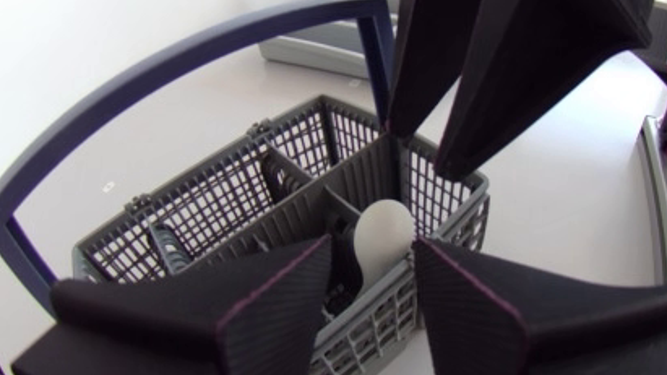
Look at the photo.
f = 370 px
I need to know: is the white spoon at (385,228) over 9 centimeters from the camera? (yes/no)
yes
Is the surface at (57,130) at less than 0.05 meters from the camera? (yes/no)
no
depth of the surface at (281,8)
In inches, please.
5.5 inches
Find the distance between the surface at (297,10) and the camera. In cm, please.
13.8 centimeters
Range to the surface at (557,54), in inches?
3.7 inches
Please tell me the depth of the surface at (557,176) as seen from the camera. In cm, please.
32.5 centimeters
